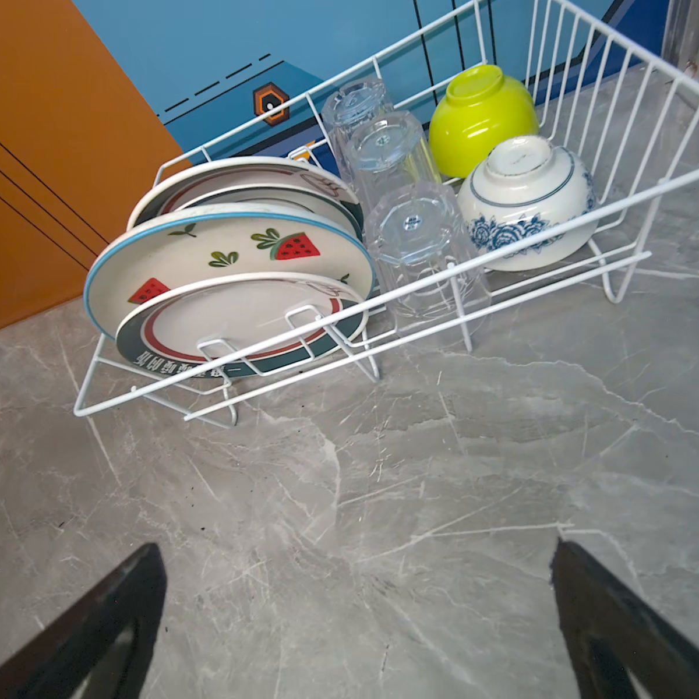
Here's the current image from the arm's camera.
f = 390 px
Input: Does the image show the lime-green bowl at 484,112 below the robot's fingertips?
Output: no
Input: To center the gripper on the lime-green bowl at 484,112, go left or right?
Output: right
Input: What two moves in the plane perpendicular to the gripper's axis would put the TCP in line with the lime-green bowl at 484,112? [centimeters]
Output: right 12.5 cm / up 9.9 cm
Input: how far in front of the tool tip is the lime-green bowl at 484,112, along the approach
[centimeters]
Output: 35.4 cm
